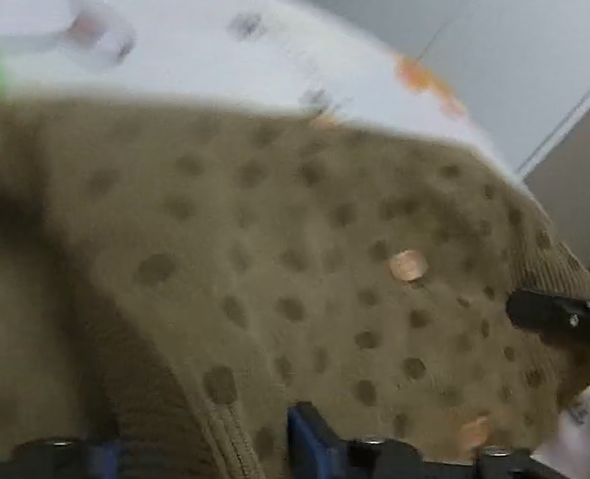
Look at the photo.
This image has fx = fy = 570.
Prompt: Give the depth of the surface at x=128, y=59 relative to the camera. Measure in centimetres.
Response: 33.5 cm

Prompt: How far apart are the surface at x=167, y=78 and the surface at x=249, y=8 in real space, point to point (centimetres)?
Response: 17.8 cm

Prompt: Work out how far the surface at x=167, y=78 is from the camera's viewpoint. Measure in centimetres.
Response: 34.8 cm

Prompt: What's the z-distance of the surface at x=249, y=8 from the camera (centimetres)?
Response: 48.4 cm

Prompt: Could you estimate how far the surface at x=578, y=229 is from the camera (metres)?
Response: 1.147 m

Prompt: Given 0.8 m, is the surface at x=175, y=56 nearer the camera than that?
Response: yes

